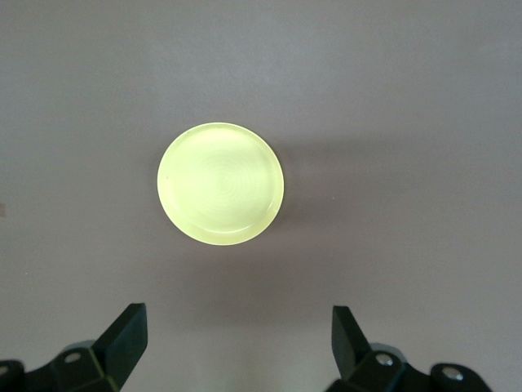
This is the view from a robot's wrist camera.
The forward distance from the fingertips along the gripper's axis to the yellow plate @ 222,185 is 0.319 m.
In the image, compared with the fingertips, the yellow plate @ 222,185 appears higher.
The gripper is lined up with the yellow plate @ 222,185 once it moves 0.048 m left and 0.040 m up.
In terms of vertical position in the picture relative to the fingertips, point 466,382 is further down.
